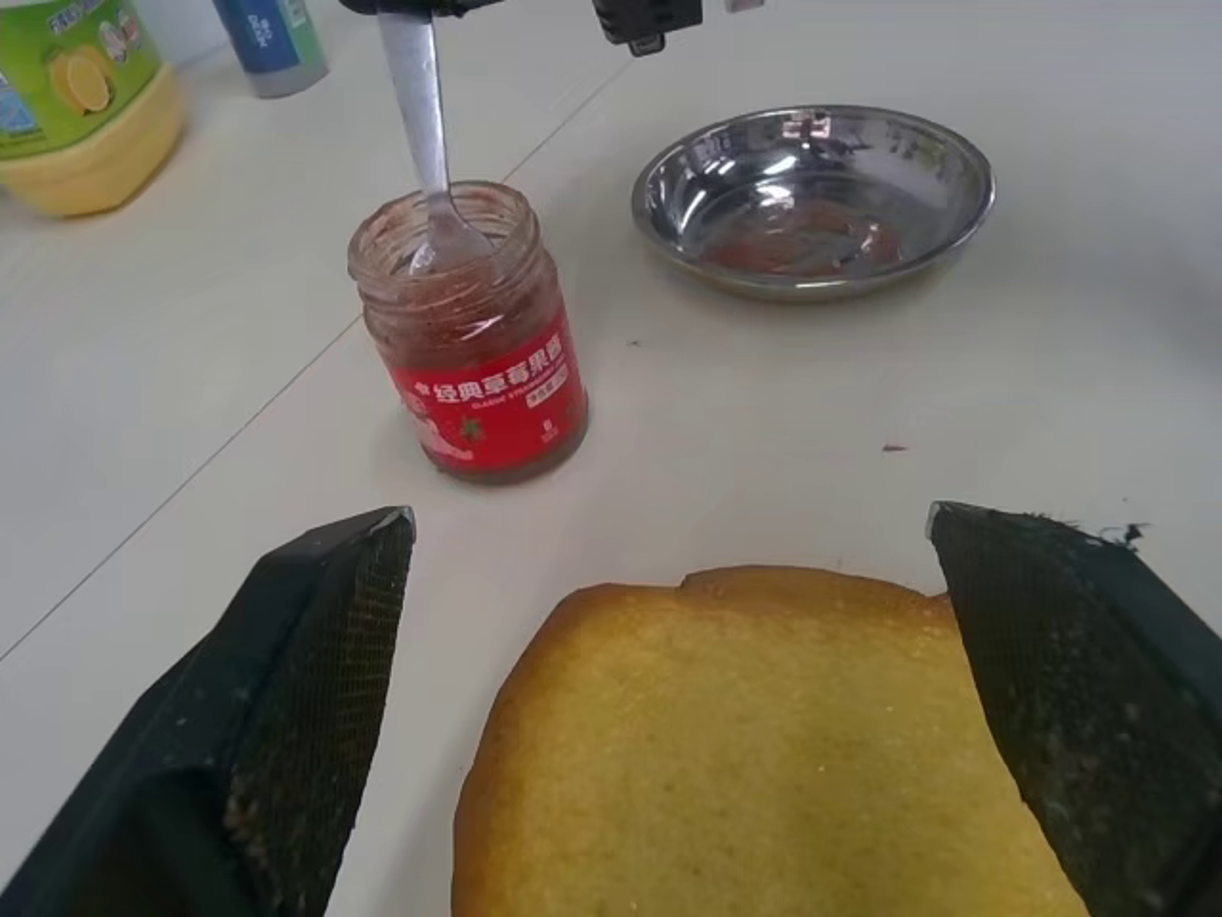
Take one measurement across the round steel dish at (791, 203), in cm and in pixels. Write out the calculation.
Physical size ≈ 14.1 cm
Opposite edges: (632, 203), (991, 203)
Size in pixels = 991 - 632 = 359 px
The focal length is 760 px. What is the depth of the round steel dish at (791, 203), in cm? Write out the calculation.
Distance from the camera = focal length * physical size / size in pixels = 760 * 14.1 / 359 = 29.8 cm
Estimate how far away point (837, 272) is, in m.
0.295
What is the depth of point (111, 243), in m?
0.428
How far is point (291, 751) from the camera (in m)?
0.065
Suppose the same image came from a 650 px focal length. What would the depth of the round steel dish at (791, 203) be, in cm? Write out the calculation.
Distance from the camera = focal length * physical size / size in pixels = 650 * 14.1 / 359 = 25.5 cm
